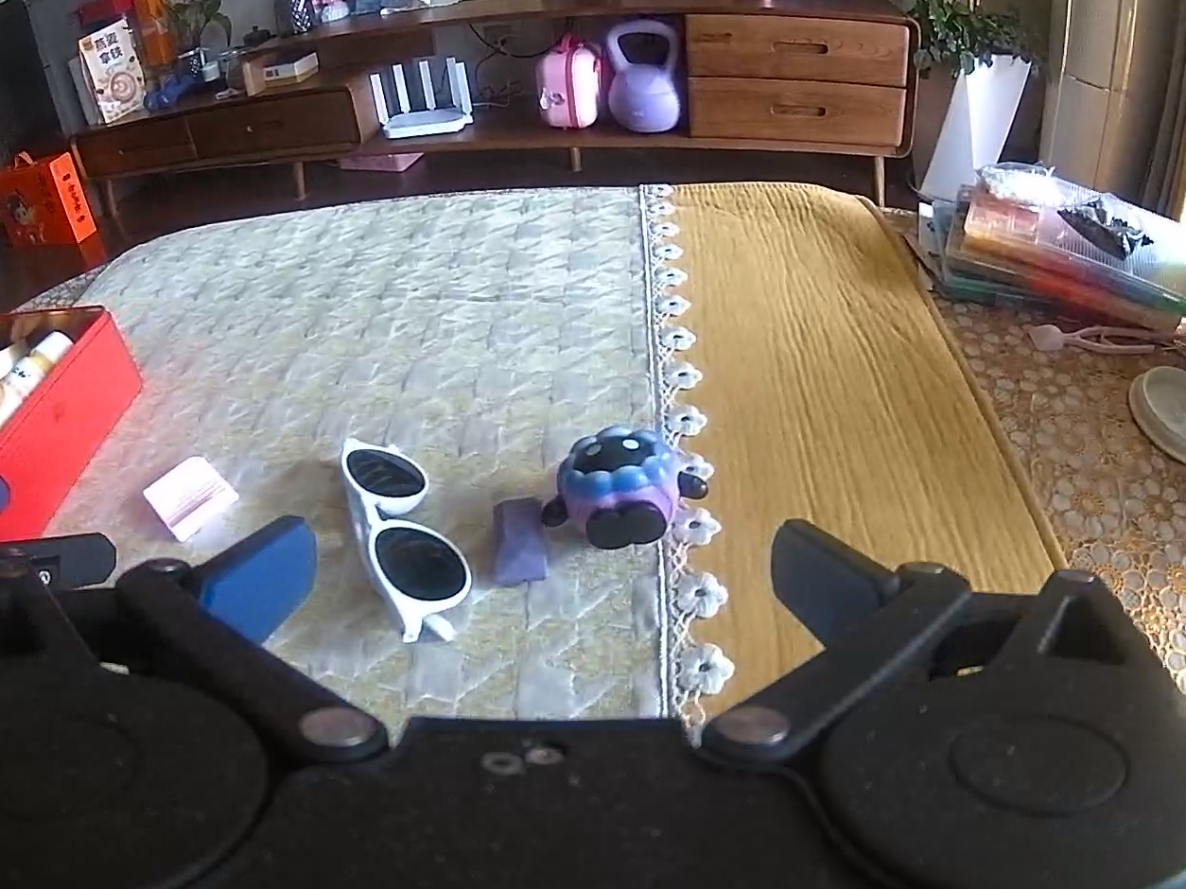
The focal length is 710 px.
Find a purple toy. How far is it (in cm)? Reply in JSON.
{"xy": [621, 484], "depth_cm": 26.2}
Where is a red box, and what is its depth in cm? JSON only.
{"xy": [76, 408], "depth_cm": 35.9}
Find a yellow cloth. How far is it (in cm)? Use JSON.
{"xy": [843, 403], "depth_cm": 34.4}
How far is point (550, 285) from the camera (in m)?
0.461
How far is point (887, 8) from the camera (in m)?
1.301
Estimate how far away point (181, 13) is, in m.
1.867
